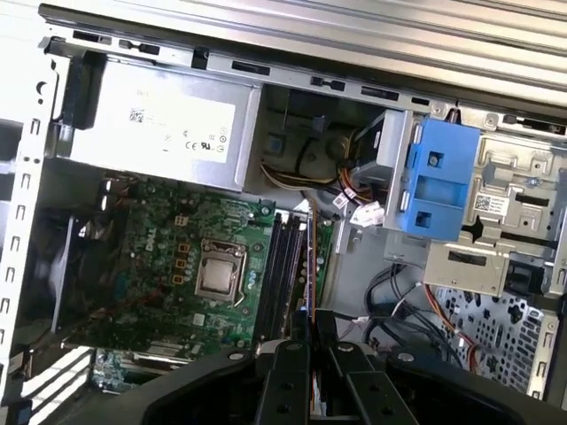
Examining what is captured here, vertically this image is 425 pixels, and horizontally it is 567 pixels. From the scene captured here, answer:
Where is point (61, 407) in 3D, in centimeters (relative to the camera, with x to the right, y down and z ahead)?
(-22.8, 19.6, 35.4)

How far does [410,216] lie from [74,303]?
271 millimetres

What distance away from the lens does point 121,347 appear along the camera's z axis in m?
0.336

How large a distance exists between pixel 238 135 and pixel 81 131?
0.114 meters

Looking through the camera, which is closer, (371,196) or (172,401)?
(172,401)

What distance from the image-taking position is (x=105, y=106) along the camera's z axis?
0.252 m

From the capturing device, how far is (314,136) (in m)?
0.404

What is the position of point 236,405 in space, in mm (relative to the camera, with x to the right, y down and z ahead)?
(-14, 57, 105)

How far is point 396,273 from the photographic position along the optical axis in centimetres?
40.3

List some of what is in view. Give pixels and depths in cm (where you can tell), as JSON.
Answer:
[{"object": "ram", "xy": [310, 266]}, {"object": "silver processor", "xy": [221, 276], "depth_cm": 39.7}, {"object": "blue bracket", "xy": [438, 185], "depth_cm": 25.1}, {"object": "power supply", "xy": [159, 123], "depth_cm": 25.3}]

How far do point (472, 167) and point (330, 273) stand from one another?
212mm

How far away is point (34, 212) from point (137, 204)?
6.12 inches

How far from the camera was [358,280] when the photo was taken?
1.378ft

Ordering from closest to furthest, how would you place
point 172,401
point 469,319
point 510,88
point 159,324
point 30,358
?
point 172,401, point 510,88, point 30,358, point 469,319, point 159,324

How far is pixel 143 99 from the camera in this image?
0.252 m

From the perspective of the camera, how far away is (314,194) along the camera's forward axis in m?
0.409

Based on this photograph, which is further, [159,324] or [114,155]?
[159,324]

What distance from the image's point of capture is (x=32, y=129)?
238 mm
